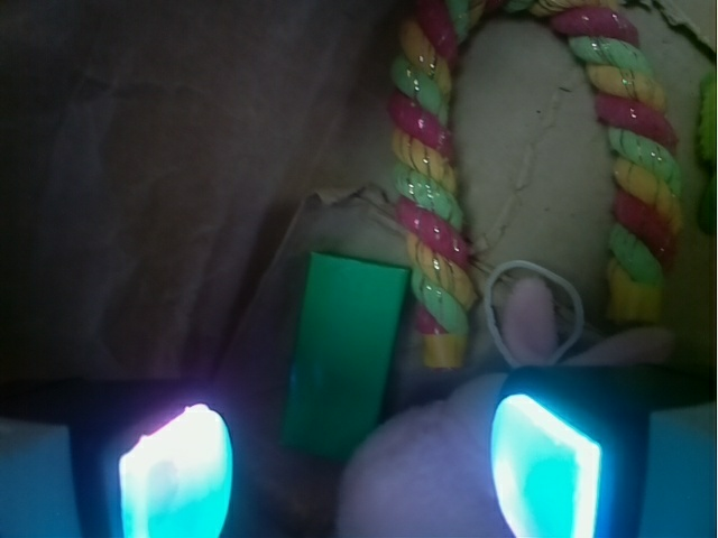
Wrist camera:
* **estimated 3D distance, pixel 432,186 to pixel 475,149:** 0.033 metres
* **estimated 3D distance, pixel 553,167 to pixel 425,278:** 0.066 metres
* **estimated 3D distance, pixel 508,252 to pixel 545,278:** 0.017 metres
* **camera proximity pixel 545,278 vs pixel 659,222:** pixel 659,222
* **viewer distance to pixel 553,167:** 0.137 metres
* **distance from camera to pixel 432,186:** 0.129 metres
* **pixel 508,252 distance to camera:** 0.144 metres
